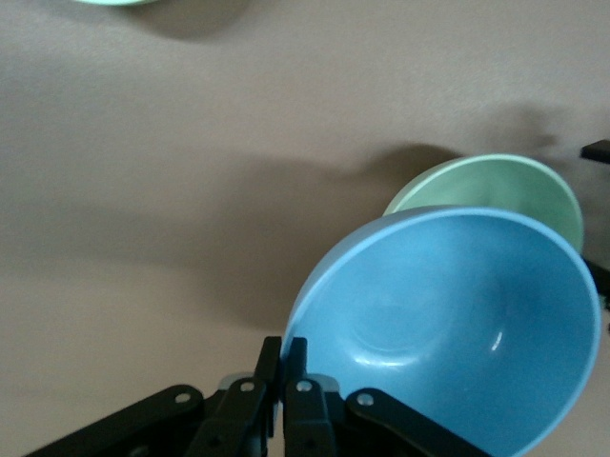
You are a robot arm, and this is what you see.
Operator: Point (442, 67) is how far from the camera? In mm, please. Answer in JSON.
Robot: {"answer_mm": 240}
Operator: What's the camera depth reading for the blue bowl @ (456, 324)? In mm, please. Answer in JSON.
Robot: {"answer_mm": 187}
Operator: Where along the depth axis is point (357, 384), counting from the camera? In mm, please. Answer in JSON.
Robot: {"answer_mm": 186}
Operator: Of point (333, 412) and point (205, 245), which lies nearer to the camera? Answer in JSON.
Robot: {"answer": "point (333, 412)"}
